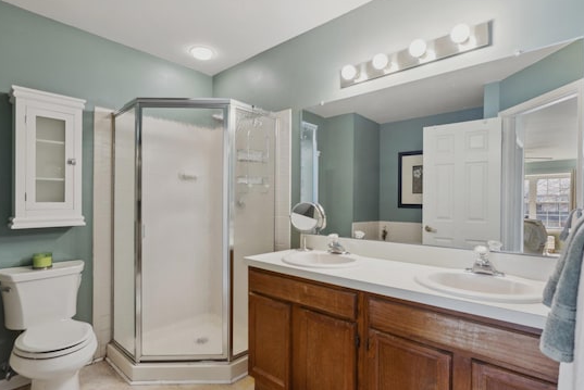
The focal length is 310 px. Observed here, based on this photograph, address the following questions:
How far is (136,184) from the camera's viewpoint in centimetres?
219

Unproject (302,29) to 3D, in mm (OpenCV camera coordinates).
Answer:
(76, -1212, 2350)

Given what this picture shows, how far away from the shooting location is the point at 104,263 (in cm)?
235

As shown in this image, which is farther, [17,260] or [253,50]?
[253,50]

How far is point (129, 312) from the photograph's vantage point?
86.9 inches

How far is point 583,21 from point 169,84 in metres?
2.74

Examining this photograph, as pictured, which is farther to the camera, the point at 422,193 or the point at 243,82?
the point at 243,82

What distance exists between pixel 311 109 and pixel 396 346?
166 cm

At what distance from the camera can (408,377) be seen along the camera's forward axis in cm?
122

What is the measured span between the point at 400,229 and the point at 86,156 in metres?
2.27

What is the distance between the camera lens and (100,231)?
7.65 ft

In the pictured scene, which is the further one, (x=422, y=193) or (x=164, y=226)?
(x=164, y=226)

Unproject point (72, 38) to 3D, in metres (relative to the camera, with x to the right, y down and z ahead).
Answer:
(-1.59, -1.13, 2.24)

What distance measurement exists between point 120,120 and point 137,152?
0.37m

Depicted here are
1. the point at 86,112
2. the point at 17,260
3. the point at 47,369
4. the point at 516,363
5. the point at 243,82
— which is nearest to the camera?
the point at 516,363

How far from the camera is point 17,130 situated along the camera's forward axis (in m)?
1.85

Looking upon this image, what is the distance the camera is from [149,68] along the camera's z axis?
2.67 m

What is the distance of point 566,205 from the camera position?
137cm

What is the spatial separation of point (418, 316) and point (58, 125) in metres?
2.40

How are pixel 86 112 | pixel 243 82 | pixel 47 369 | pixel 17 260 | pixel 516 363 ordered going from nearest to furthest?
pixel 516 363, pixel 47 369, pixel 17 260, pixel 86 112, pixel 243 82

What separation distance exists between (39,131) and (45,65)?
50cm

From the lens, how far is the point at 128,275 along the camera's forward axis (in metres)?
2.24

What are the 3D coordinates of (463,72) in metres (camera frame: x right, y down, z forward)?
(0.89, -0.63, 1.68)
